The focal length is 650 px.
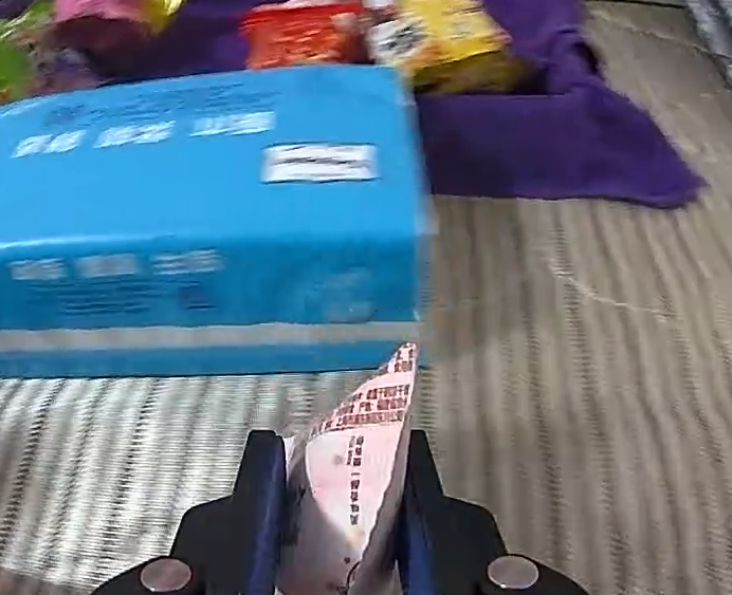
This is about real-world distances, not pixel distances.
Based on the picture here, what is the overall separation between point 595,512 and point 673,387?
0.162 feet

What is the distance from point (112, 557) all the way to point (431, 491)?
0.09 meters

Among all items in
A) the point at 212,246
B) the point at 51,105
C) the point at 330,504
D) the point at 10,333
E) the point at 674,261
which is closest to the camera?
the point at 330,504

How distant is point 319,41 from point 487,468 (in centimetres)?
17.6

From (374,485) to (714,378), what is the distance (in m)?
0.13

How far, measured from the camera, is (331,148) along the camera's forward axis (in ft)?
0.53

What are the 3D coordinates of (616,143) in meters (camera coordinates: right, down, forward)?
(0.094, -0.057, 0.227)

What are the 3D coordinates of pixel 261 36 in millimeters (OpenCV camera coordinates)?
(-43, -109, 255)

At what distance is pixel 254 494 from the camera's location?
0.09 meters

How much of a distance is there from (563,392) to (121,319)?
0.12 m

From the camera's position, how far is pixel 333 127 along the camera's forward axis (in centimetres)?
16.8

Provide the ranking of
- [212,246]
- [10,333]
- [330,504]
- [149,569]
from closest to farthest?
[149,569] → [330,504] → [212,246] → [10,333]

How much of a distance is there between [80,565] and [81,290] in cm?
7.1

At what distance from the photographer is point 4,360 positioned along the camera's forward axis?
17.9cm

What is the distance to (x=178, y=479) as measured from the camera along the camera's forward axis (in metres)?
0.16

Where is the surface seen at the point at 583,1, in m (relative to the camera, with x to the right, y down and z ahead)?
(0.146, -0.194, 0.382)

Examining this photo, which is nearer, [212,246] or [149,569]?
[149,569]

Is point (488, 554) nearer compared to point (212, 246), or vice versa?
point (488, 554)

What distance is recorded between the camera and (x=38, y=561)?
0.14m

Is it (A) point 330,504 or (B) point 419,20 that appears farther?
(B) point 419,20

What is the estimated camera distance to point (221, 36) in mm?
350

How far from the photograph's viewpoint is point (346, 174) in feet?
0.51

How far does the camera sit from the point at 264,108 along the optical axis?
17.6cm
